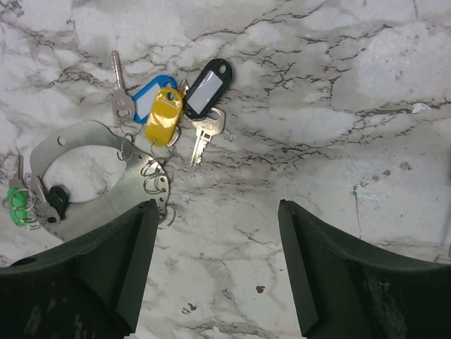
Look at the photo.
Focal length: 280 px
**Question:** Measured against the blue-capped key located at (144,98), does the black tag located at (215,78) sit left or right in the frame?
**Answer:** right

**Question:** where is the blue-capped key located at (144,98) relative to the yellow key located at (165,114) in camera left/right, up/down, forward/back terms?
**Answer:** left: 17 mm / up: 14 mm / forward: 7 mm

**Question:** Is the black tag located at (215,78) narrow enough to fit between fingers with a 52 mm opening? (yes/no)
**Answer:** yes

